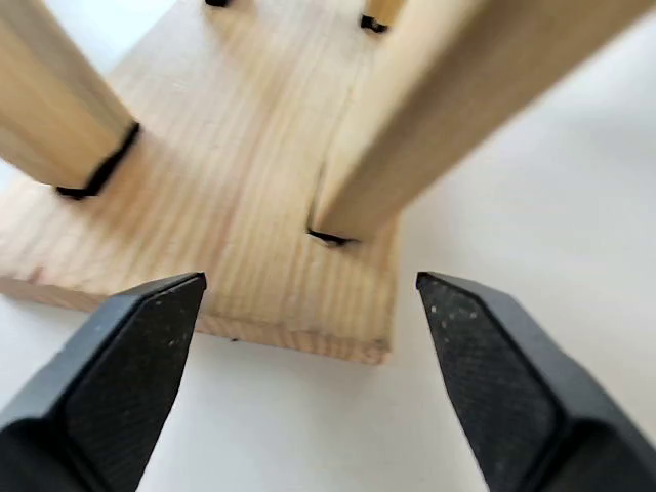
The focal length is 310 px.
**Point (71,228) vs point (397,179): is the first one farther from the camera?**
yep

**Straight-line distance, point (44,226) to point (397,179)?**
approx. 121 mm

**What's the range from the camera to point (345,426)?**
approx. 101 mm

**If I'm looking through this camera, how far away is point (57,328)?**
approx. 111 mm

